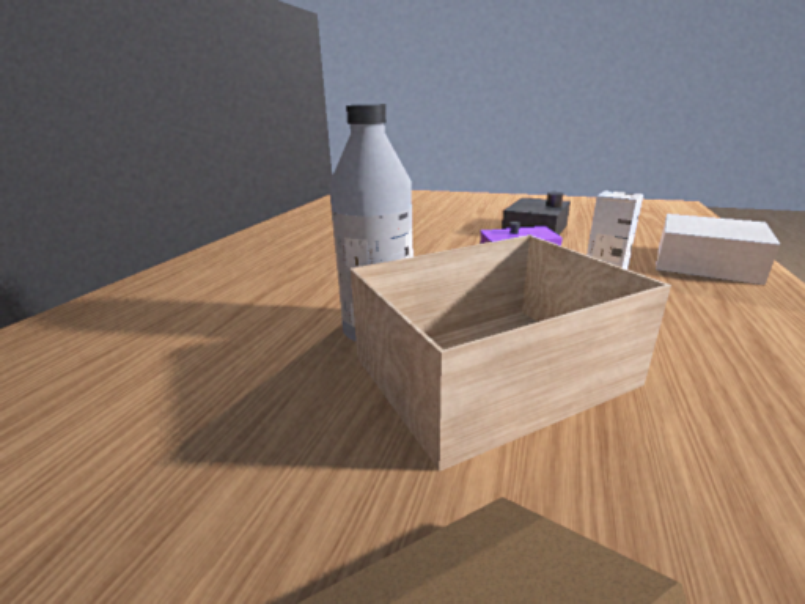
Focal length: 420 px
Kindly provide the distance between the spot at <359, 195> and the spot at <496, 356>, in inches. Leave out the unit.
6.4
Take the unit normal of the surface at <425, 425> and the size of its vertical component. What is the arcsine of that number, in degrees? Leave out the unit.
0
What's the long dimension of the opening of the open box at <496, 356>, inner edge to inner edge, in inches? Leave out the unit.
6.6
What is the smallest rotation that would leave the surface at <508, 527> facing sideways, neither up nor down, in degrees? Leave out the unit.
60
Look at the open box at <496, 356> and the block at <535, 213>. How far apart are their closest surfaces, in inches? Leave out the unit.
9.6
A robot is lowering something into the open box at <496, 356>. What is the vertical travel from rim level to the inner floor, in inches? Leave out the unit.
3.0
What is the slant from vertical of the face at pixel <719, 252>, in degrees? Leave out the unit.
0
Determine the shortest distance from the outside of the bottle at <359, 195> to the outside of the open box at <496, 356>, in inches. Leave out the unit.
0.4
